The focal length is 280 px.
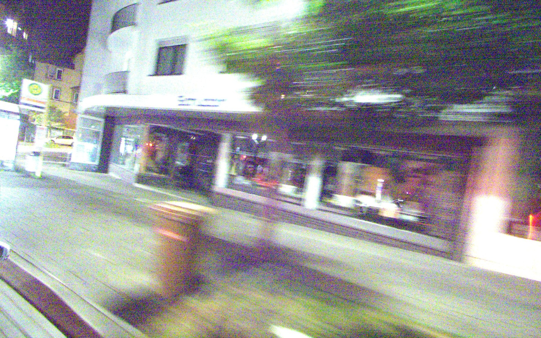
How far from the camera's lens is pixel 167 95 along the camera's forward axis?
928cm

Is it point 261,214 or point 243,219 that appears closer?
point 243,219

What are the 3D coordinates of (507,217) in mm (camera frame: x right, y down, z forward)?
(4756, 782, 5599)

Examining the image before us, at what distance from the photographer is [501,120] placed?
8.17 feet

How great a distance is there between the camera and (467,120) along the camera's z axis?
96.1 inches

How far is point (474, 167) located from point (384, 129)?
5.16m

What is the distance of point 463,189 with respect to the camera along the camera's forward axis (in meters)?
5.93

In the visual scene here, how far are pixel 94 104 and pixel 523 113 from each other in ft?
45.1

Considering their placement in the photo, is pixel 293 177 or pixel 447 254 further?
pixel 293 177

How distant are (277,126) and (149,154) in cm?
1161

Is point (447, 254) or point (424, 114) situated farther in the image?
point (447, 254)

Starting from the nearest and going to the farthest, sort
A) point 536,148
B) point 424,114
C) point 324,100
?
point 324,100, point 424,114, point 536,148

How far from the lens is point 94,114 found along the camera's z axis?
1575 centimetres

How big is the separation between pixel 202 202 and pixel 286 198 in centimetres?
346

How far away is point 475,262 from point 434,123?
213 inches

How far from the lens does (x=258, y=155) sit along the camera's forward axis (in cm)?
1319

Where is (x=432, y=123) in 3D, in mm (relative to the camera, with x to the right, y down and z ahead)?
(1036, -330, 1792)

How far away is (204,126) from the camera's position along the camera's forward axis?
1002 centimetres

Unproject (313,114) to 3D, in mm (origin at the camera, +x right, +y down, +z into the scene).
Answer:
(273, -389, 1815)

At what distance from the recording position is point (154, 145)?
12.3 m

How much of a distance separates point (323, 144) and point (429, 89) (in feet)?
3.08

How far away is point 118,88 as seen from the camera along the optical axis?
493 inches

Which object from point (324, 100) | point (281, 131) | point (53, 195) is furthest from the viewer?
point (53, 195)
